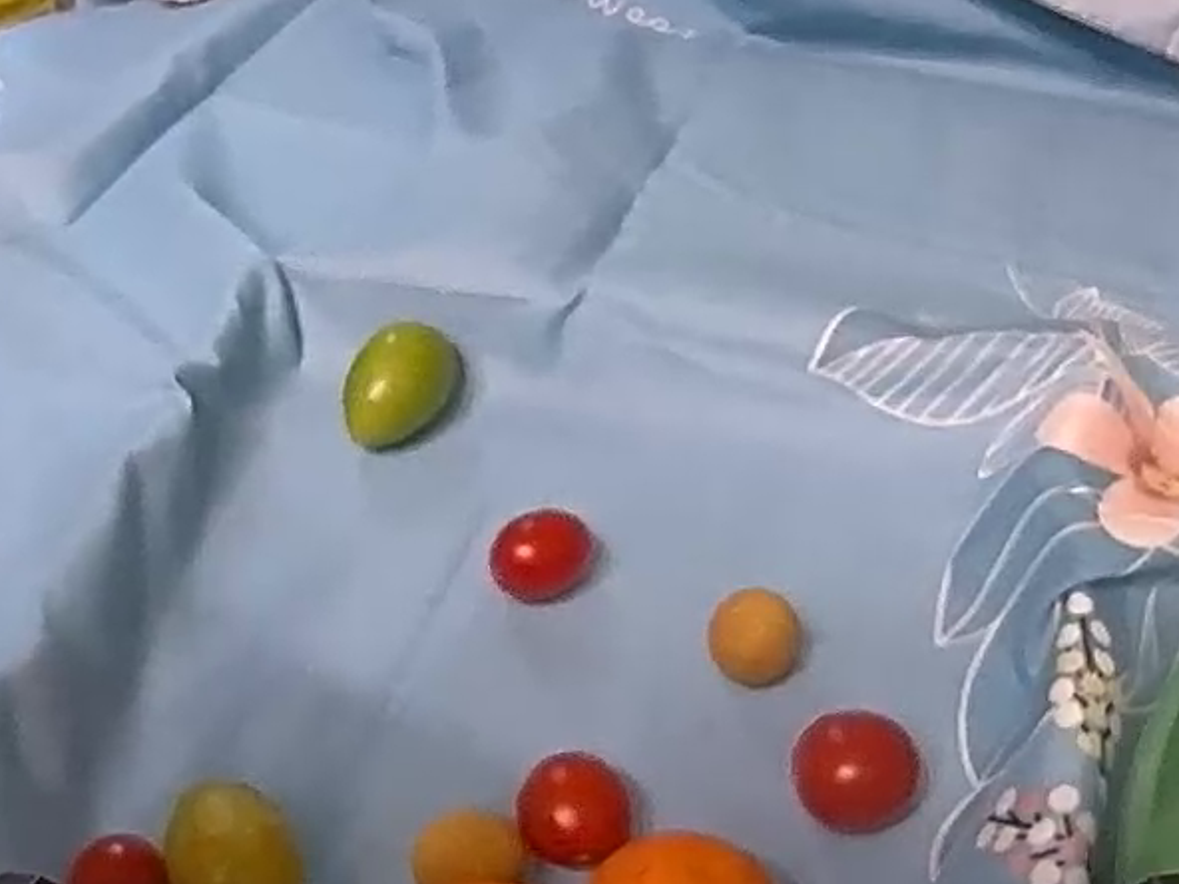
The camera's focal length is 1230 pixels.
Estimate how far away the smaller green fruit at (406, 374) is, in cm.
39.2
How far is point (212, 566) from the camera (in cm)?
36.4
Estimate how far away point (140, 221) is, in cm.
45.9
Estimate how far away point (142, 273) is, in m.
0.428
